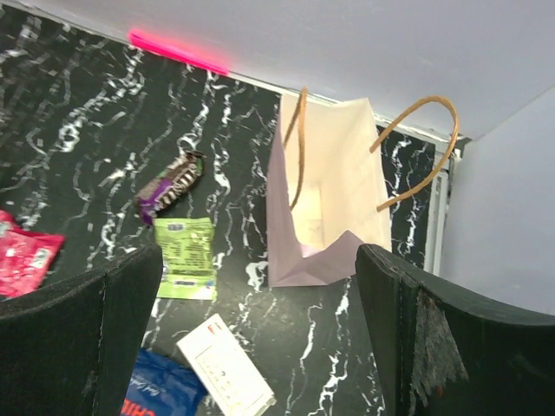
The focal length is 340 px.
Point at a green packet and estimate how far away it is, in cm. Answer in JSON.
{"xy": [184, 238], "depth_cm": 43.1}
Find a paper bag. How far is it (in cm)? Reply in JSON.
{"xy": [328, 204], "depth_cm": 45.1}
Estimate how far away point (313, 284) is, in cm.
45.7
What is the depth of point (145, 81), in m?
0.51
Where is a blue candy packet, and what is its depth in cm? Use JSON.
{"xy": [165, 389], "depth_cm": 37.9}
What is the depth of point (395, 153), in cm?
55.1
